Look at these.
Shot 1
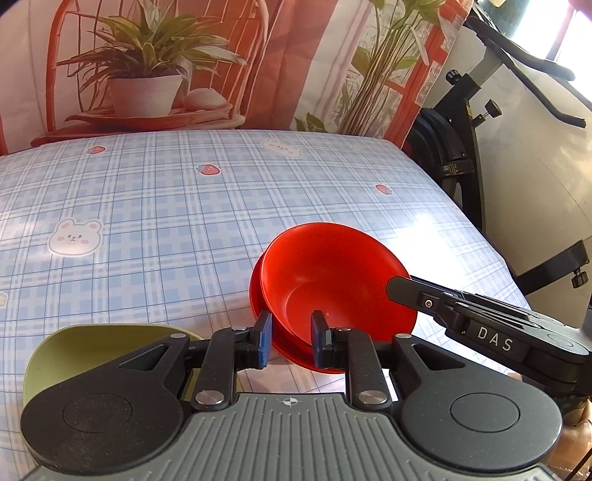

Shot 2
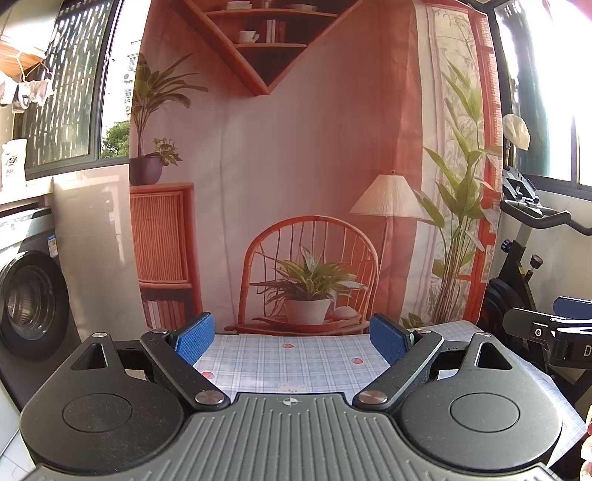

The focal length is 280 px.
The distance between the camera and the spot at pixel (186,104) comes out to 65 cm.
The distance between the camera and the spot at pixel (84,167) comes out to 101 cm.
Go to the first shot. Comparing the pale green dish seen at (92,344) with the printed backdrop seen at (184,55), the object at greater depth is the printed backdrop.
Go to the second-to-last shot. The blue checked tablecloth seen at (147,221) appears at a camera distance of 27 cm.
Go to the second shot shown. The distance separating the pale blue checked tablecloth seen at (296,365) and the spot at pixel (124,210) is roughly 97 cm.
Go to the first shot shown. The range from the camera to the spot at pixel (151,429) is 4 cm.
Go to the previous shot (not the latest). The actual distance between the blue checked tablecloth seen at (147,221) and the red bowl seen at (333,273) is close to 20 cm.
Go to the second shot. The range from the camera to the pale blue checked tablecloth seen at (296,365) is 62 cm.
